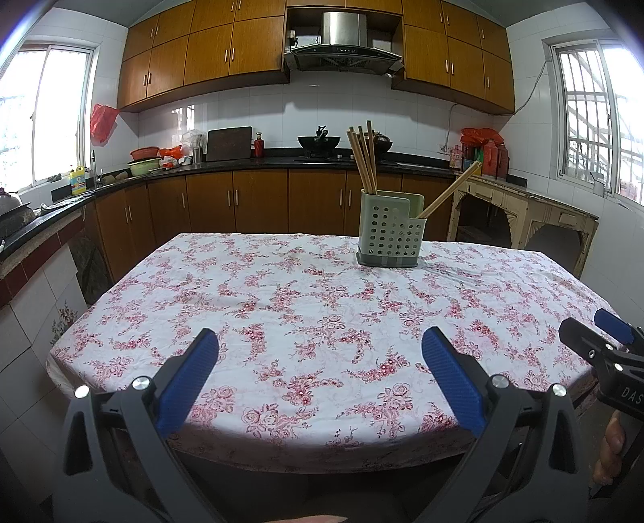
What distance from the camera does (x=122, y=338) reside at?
25.2 centimetres

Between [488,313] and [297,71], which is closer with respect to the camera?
[488,313]

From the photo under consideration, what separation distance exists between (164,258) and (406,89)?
2167 millimetres

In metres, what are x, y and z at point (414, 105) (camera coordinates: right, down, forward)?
(0.831, -1.398, 1.765)

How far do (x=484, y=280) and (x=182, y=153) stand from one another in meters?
2.41

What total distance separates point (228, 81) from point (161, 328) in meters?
2.02

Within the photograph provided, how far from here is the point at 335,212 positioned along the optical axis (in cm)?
163.9

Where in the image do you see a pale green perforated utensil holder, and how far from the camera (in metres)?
(389, 233), 0.460 metres

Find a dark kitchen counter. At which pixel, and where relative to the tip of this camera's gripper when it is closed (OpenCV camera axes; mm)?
[242,163], offset (-548, -720, 1422)

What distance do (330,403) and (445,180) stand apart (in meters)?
1.72

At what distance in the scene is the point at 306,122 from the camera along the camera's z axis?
1861 millimetres

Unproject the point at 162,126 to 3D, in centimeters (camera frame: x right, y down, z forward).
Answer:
(-158.0, -135.3, 179.5)

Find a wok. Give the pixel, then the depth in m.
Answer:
(319, 142), 1.574 m

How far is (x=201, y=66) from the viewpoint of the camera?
129.6 centimetres

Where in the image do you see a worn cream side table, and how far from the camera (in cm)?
(523, 201), 80.3 cm

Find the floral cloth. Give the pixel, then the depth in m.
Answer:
[306,322], 0.329 m

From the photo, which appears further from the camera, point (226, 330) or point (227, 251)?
point (227, 251)

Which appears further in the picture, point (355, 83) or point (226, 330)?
point (355, 83)

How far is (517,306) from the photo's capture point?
355mm

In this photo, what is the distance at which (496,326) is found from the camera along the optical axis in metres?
0.31

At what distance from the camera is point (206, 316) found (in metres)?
0.32

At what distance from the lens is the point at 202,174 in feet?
4.92
